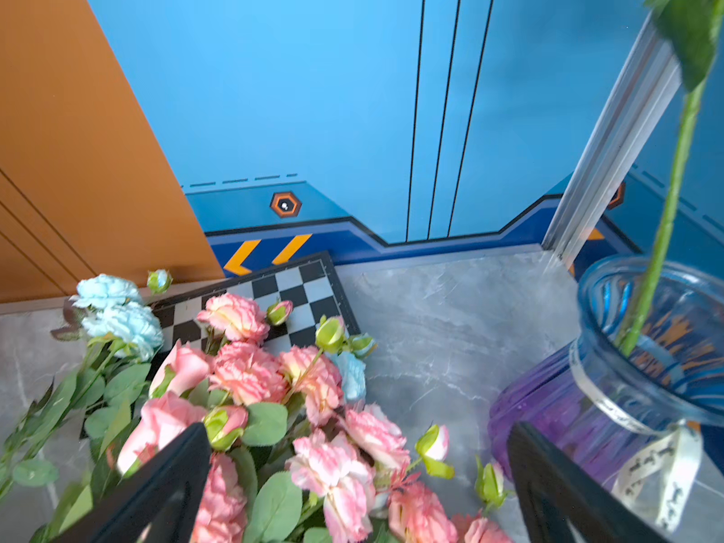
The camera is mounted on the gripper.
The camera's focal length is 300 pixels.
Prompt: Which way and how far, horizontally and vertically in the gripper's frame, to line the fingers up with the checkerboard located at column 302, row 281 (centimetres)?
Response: It's 8.5cm to the left and 13.3cm down in the gripper's frame.

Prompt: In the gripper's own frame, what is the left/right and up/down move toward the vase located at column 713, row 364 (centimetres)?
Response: The alignment correction needed for the vase located at column 713, row 364 in gripper coordinates is 20.9cm to the right and 4.2cm down.

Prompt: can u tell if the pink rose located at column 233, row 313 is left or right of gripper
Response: Easy: left.

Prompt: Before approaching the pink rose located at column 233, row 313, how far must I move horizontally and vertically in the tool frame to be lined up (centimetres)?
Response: The in-plane displacement from the gripper axis to the pink rose located at column 233, row 313 amounts to 13.9cm to the left and 10.7cm down.

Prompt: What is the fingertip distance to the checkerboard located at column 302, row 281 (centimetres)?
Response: Looks like 36.3cm.

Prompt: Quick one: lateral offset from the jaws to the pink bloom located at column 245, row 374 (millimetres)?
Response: From here, 94mm to the left.

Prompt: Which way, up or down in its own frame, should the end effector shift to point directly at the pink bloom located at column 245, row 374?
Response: To aim directly at the pink bloom located at column 245, row 374, the end effector must shift, in its own frame, down.

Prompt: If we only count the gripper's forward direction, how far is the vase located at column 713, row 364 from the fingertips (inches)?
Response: About 3.0in.

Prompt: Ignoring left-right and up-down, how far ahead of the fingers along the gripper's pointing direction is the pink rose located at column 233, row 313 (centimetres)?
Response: Close to 21.4cm.

